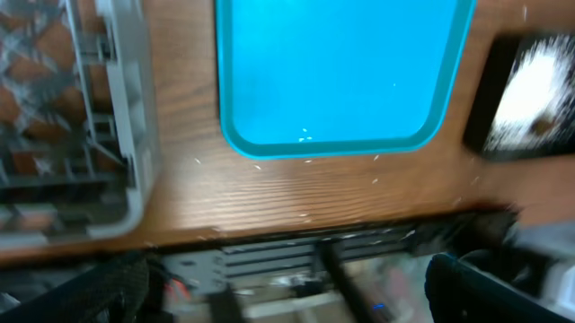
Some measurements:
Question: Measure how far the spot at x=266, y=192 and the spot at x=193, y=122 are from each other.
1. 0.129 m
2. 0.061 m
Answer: 1. 0.129 m

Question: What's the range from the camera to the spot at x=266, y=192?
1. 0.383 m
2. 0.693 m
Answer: 1. 0.383 m

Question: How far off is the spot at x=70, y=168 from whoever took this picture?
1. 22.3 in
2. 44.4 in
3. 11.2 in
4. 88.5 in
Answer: 3. 11.2 in

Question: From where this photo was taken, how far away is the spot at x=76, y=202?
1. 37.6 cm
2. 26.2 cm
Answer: 2. 26.2 cm

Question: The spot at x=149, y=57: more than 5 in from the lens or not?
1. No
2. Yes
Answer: 2. Yes

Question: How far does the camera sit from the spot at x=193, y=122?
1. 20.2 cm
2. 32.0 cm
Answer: 2. 32.0 cm

